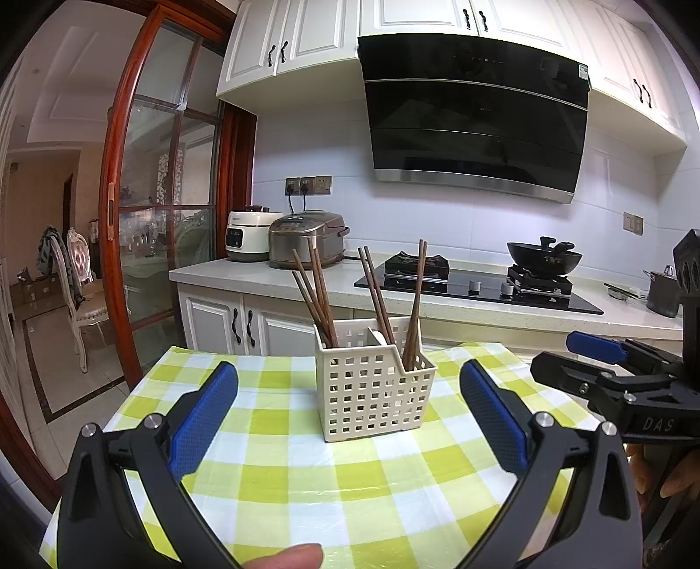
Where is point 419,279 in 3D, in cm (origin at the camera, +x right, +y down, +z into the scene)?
(9.7, -1.2, 36.2)

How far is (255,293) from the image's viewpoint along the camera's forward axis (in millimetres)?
804

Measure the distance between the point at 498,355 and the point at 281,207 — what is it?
1.234m

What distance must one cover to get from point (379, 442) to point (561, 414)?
1.092ft

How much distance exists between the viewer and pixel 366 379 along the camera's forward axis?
0.983 ft

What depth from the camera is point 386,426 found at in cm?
33.0

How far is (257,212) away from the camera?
1116 mm

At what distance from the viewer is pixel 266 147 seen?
1.326m

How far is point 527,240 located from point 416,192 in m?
0.569

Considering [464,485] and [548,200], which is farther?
[548,200]

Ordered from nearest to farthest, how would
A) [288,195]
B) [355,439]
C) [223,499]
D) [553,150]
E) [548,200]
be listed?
[223,499] → [355,439] → [553,150] → [548,200] → [288,195]

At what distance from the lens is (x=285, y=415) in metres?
0.368

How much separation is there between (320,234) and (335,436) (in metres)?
0.769

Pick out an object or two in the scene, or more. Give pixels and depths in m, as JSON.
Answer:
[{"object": "white slotted caddy", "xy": [372, 394], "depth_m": 0.312}, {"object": "checked desk", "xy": [306, 473], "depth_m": 0.264}]

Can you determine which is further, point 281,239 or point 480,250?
point 480,250

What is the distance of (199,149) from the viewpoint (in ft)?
3.698

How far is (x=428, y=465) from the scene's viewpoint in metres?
0.275

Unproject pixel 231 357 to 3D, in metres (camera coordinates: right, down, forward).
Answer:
(-0.248, 0.146, 0.518)
